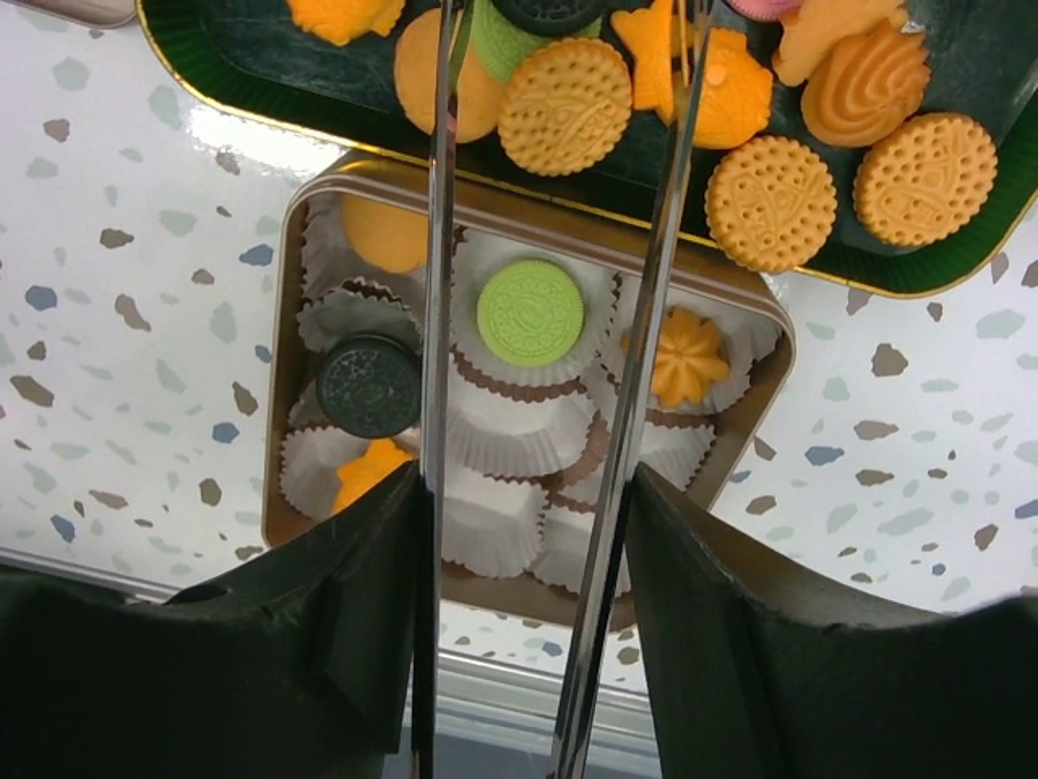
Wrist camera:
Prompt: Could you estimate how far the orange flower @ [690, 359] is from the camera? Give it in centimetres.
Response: 26.5 cm or so.

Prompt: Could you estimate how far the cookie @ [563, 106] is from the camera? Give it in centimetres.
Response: 21.2 cm or so.

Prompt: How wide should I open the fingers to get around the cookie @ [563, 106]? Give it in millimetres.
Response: The cookie @ [563, 106]: about 46 mm.

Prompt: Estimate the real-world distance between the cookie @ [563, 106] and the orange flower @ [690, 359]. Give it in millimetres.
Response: Looks like 112 mm.

